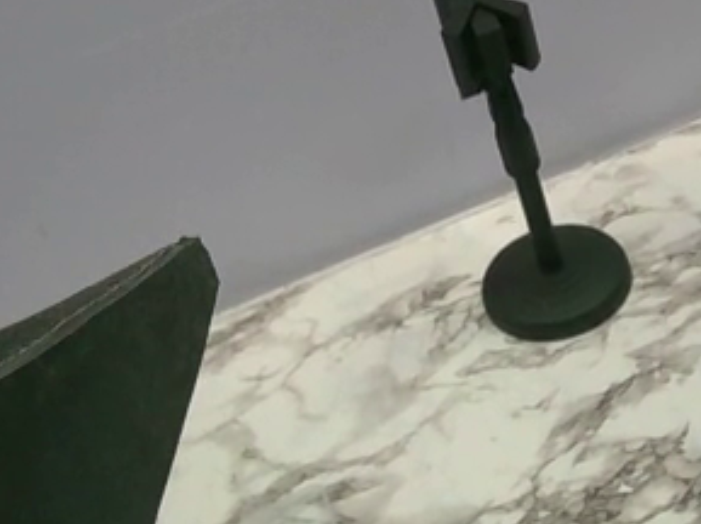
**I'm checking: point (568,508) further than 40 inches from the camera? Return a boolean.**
false

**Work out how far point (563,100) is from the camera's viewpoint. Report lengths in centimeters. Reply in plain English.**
The distance between the lens and point (563,100) is 76.2 centimeters.

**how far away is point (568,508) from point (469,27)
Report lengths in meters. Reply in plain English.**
In the real scene, point (469,27) and point (568,508) are separated by 0.282 meters, point to point.

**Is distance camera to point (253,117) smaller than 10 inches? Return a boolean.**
false

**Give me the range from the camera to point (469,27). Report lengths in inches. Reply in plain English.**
The depth of point (469,27) is 21.2 inches.

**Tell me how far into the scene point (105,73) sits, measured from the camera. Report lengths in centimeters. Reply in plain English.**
Point (105,73) has a depth from the camera of 68.4 centimeters.

